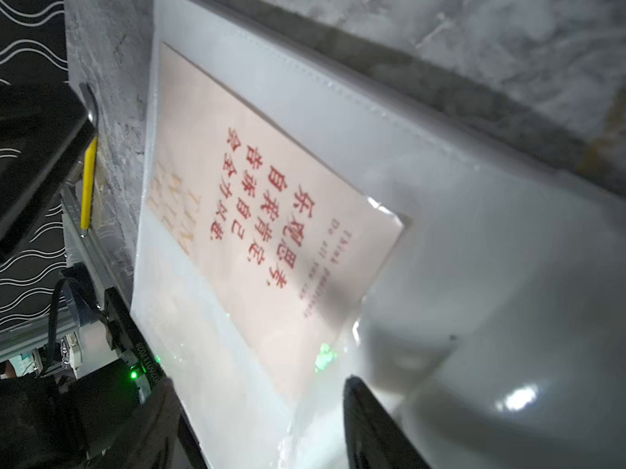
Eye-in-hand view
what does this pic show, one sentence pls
A wrist-camera view of a peach item printed with red Chinese text, resting on shiny white plastic over a grey marbled surface.

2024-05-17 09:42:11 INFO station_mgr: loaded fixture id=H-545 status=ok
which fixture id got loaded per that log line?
The log shows fixture id H-545.

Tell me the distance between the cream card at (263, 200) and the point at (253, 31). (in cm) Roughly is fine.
6cm

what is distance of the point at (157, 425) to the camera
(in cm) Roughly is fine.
7cm

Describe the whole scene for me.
A pale peach, plastic-wrapped item with red Chinese characters and some small English text lies on a glossy white plastic surface. Around it is a grey marbled surface, with a black fabric with wavy white lines and a yellow object off to the left. Dark gripper parts show at the bottom edge, and there's black equipment with a green light at the lower left.

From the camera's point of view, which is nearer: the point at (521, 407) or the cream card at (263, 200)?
the point at (521, 407)

